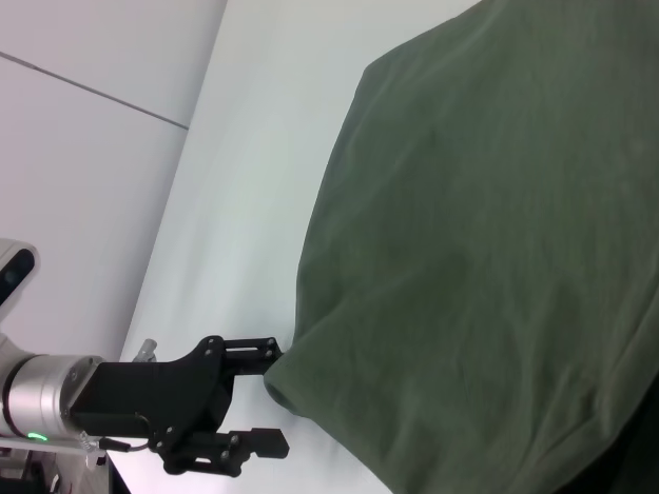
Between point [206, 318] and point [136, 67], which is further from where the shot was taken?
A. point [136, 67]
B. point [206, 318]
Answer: A. point [136, 67]
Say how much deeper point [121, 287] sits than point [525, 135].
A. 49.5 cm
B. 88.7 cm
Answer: A. 49.5 cm
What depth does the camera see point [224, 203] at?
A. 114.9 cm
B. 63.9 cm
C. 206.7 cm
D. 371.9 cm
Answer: B. 63.9 cm
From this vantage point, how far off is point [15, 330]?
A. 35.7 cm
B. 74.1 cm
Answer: B. 74.1 cm
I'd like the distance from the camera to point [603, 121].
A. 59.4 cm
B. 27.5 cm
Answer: B. 27.5 cm
